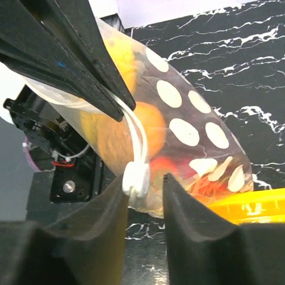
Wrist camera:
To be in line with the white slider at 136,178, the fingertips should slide 0.2 cm right.
